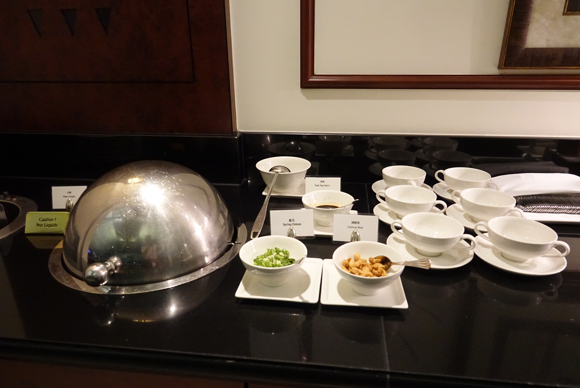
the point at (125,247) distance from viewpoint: 0.717 m
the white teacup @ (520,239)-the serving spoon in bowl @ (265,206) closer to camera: the white teacup
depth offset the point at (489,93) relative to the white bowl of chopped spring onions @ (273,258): 0.305 m
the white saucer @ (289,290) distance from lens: 0.706 m
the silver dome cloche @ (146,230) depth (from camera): 0.721 m
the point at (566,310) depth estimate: 0.674 m
